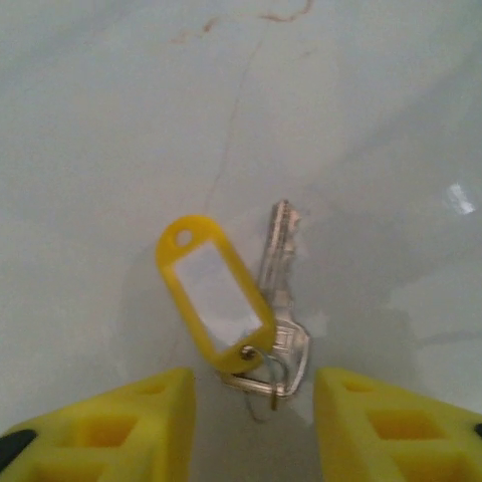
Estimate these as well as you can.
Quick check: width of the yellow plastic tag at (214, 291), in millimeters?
About 22mm.

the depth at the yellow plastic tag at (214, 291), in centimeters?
I'd estimate 11.0cm.

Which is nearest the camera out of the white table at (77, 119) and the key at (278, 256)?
The nearer one is the key.

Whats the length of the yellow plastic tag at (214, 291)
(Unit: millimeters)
Roughly 49mm.

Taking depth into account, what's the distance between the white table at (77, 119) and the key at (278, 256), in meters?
~0.092m

